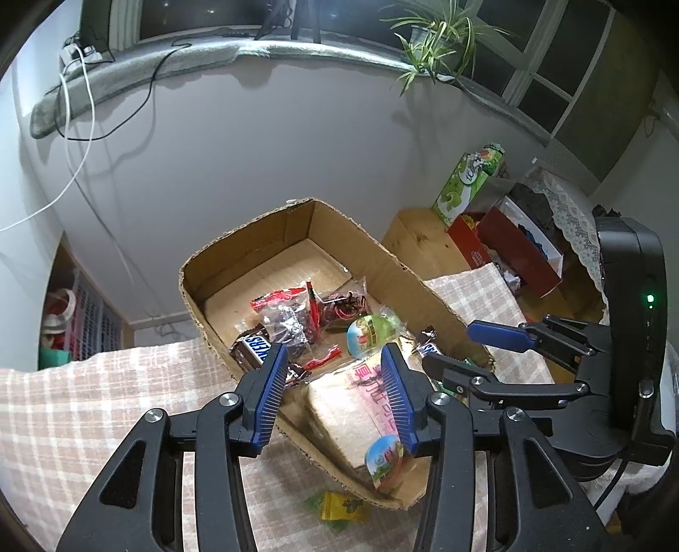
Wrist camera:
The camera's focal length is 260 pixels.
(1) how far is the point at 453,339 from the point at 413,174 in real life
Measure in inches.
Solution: The distance is about 23 in.
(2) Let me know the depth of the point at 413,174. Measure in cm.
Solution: The point at 413,174 sits about 68 cm away.
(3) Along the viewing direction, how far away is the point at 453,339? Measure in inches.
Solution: Maybe 9 in.
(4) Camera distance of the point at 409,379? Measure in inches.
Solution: The point at 409,379 sits about 4 in away.
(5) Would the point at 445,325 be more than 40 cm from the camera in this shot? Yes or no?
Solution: no
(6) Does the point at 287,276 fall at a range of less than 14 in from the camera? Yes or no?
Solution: yes
